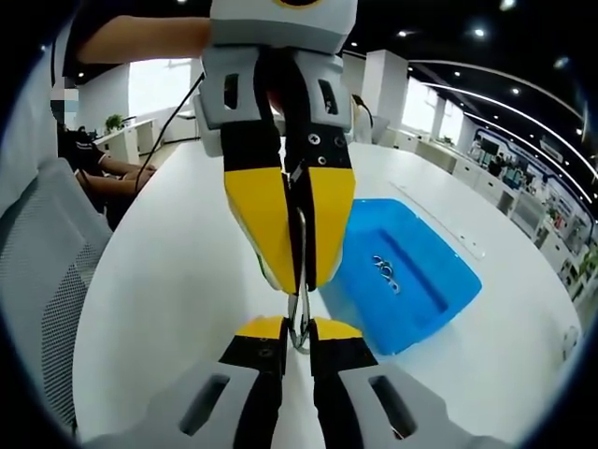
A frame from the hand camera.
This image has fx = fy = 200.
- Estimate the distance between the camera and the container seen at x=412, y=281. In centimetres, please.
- 20 cm
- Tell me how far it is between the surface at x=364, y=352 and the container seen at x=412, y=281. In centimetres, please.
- 17 cm
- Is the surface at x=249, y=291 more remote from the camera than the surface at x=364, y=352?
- yes
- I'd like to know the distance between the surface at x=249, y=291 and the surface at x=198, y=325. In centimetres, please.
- 6 cm
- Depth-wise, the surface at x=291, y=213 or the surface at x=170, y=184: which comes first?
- the surface at x=291, y=213
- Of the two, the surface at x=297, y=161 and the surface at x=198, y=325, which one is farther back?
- the surface at x=198, y=325
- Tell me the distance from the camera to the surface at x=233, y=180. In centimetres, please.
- 6 cm
